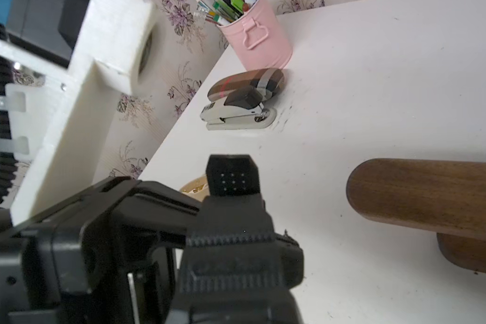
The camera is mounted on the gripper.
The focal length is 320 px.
estimated 3D distance, the stapler at pixel (x=237, y=111) to the pink cup at pixel (x=256, y=34) - 121 millimeters
the pink cup measured width - 84 millimeters
the stapler at pixel (x=237, y=111) real width - 60 millimeters
